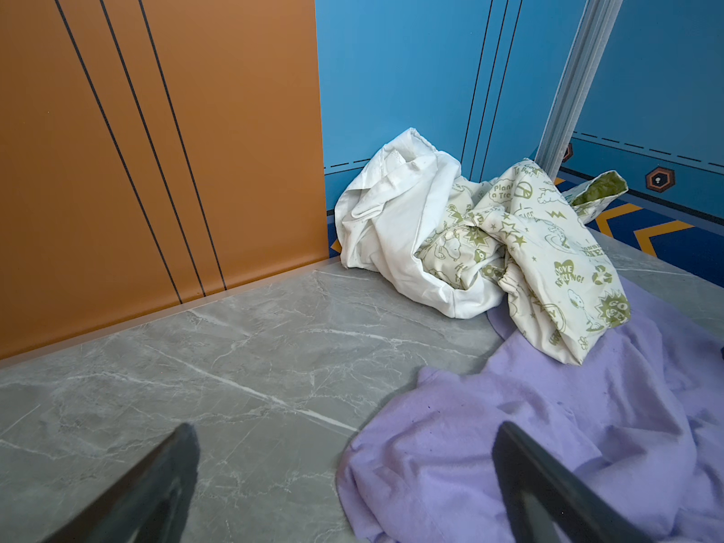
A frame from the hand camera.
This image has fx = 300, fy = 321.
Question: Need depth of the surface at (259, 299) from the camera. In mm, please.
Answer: 489 mm

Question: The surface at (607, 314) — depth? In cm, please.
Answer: 41 cm

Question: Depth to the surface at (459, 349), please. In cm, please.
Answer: 42 cm

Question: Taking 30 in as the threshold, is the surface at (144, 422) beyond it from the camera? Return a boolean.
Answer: false

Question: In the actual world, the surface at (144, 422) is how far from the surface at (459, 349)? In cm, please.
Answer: 39 cm

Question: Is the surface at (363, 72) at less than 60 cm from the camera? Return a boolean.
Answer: true

